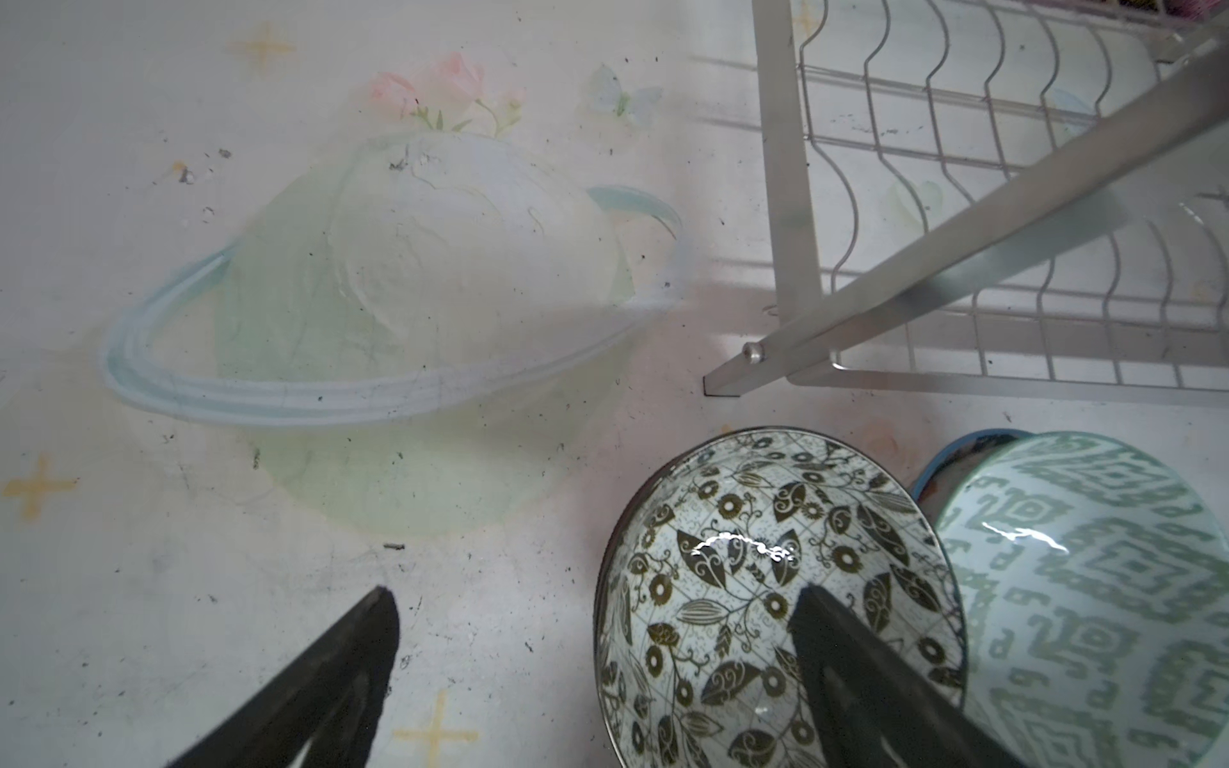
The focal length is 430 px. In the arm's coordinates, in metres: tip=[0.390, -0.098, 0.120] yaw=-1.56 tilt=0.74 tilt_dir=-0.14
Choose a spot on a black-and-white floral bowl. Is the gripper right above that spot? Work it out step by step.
Black-and-white floral bowl: pixel (765, 565)
Going straight down, the gripper lands at: (563, 554)
Gap right in the image ~ 0.082 m
Gap up in the image ~ -0.002 m
Image right, in the arm's axes = (cos(yaw), sin(yaw)) = (cos(-1.56), sin(-1.56)) = (0.011, -1.000)
Image up, in the arm's axes = (-sin(yaw), cos(yaw)) = (1.000, 0.011)
Move = gap right * image right + gap up * image up = 0.082 * (0.011, -1.000) + (-0.002) * (1.000, 0.011) = (-0.001, -0.082) m
Target = tip + move = (0.390, -0.098) + (-0.001, -0.082) = (0.389, -0.180) m
Distance to move = sqrt((-0.001)**2 + (-0.082)**2) = 0.082 m
Lined up (within 0.02 m)? 0.082 >= 0.02, so no
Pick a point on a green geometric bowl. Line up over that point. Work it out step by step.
Green geometric bowl: pixel (1096, 599)
Going straight down, the gripper lands at: (563, 554)
Gap right in the image ~ 0.228 m
Gap up in the image ~ -0.017 m
Image right, in the arm's axes = (cos(yaw), sin(yaw)) = (cos(-1.56), sin(-1.56)) = (0.011, -1.000)
Image up, in the arm's axes = (-sin(yaw), cos(yaw)) = (1.000, 0.011)
Move = gap right * image right + gap up * image up = 0.228 * (0.011, -1.000) + (-0.017) * (1.000, 0.011) = (-0.014, -0.228) m
Target = tip + move = (0.390, -0.098) + (-0.014, -0.228) = (0.376, -0.326) m
Distance to move = sqrt((-0.014)**2 + (-0.228)**2) = 0.228 m
Lined up already (within 0.02 m)? 0.228 >= 0.02, so no
